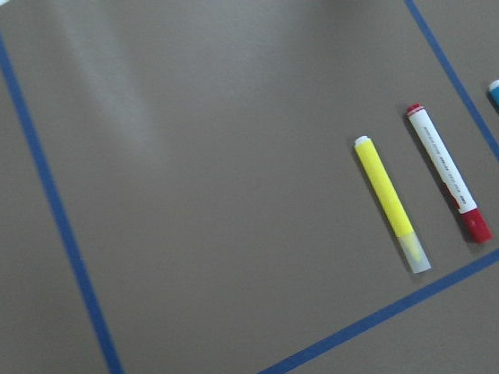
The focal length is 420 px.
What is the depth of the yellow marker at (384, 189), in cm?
38.3
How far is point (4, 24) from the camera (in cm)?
38.0
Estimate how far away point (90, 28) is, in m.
0.389
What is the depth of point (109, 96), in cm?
37.7
